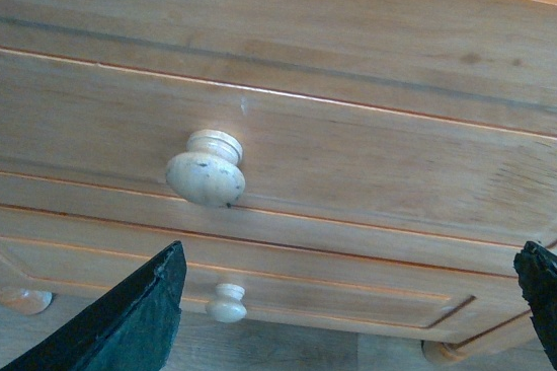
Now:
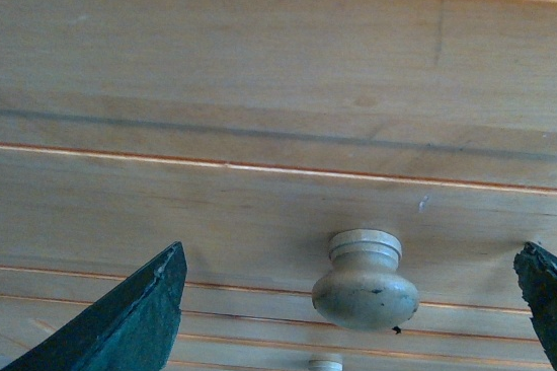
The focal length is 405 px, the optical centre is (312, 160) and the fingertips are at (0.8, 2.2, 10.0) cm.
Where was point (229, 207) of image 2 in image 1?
[107, 103]
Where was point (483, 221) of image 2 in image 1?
[292, 126]
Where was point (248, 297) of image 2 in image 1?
[145, 202]
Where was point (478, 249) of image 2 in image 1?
[299, 154]
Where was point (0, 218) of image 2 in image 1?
out of view
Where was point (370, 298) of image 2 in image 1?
[198, 170]
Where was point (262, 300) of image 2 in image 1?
[157, 206]
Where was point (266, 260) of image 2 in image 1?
[148, 158]
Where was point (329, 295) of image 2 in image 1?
[172, 168]
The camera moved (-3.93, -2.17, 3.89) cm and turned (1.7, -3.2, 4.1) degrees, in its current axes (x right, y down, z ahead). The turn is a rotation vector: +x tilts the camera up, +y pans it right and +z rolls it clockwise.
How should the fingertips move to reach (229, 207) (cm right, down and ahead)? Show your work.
Match in image 1: (107, 103)
Lens distortion: small
Without the rotation = (107, 103) rotated by (-1.7, 3.2, -4.1) degrees = (132, 130)
Disparity in x = 132 - 229 = -97 px
Pixels from centre = 132 - 312 = -180 px
Depth = (focal length * move right - pixels from centre * move ahead) / disparity = (405 * (-3.93) - (-180) * 3.89) / (-97) = (-1591.65 - (-700.2)) / (-97) = -891.45 / (-97) = 9.2 cm
Right of the camera = (x - centre x) * depth / focal length = (229 - 312) * 9.2 / 405 = -1.9 cm
Down from the camera = (y - centre y) * depth / focal length = (207 - 160) * 9.2 / 405 = 1.1 cm
From the fingertips = (right, down, depth) - fingertips = (-1.9, 1.1, 9.2) - (0.8, 2.2, 10.0) = (-2.7, -1.1, -0.8) cm
Between the fingers? maybe
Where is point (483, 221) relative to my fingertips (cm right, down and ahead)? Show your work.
Match in image 1: (292, 126)
Lens distortion: small
Without the rotation = (292, 126) rotated by (-1.7, 3.2, -4.1) degrees = (313, 139)
Disparity in x = 313 - 483 = -170 px
Pixels from centre = 313 - 312 = 1 px
Depth = (focal length * move right - pixels from centre * move ahead) / disparity = (405 * (-3.93) - 1 * 3.89) / (-170) = (-1591.65 - 3.89) / (-170) = -1595.54 / (-170) = 9.4 cm
Right of the camera = (x - centre x) * depth / focal length = (483 - 312) * 9.4 / 405 = 4.0 cm
Down from the camera = (y - centre y) * depth / focal length = (221 - 160) * 9.4 / 405 = 1.4 cm
From the fingertips = (right, down, depth) - fingertips = (4.0, 1.4, 9.4) - (0.8, 2.2, 10.0) = (3.2, -0.8, -0.6) cm
Between the fingers? maybe
